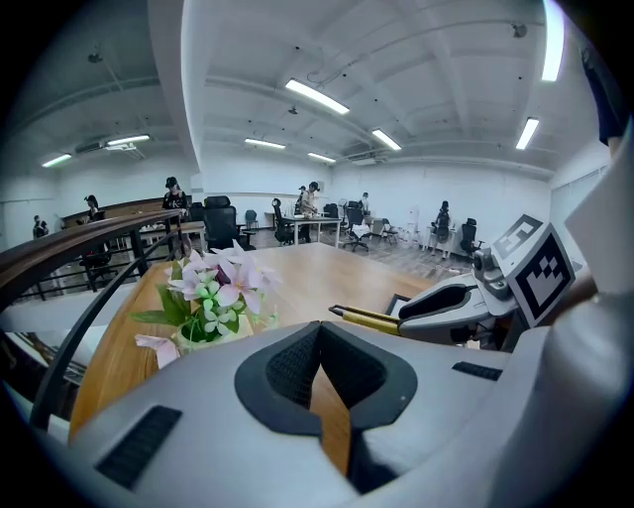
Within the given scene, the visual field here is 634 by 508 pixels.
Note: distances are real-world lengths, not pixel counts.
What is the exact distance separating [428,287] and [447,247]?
4.601 meters

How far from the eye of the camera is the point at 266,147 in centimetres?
471.4

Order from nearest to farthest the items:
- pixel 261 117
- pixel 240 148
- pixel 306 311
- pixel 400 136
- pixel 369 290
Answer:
1. pixel 306 311
2. pixel 369 290
3. pixel 261 117
4. pixel 400 136
5. pixel 240 148

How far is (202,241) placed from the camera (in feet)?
5.872

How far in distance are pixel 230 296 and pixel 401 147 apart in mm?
4998

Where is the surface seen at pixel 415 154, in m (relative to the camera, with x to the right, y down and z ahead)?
(3.211, -3.172, 3.858)

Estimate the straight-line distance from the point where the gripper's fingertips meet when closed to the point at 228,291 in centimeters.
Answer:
10.9

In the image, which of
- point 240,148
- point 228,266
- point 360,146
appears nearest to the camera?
point 228,266

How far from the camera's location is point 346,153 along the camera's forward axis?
551.5 centimetres

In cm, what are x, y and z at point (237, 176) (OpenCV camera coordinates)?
(-288.0, -270.8, 468.0)

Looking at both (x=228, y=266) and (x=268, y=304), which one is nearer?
(x=228, y=266)

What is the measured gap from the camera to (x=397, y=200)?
4756 mm

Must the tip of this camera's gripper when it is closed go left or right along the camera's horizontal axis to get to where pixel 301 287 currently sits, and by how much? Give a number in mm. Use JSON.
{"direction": "left", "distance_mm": 57}

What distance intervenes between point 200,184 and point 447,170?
7.850m

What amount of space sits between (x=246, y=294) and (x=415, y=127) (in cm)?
558.6

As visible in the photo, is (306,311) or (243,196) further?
(243,196)

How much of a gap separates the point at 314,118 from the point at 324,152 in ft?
6.159

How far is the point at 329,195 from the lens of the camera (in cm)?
714.3

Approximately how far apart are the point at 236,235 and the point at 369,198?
16.827 ft

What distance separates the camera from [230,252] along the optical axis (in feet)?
0.616

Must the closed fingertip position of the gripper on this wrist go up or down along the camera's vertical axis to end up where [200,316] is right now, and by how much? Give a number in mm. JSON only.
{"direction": "down", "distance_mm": 22}

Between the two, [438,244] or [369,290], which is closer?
[369,290]

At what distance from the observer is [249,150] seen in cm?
459.7

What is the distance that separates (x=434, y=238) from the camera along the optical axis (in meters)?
3.950

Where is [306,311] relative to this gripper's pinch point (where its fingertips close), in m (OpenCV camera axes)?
(-0.034, 0.093, 0.239)

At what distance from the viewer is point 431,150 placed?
11.397 feet

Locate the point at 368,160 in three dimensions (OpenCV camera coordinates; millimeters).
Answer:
(1912, -3435, 4972)
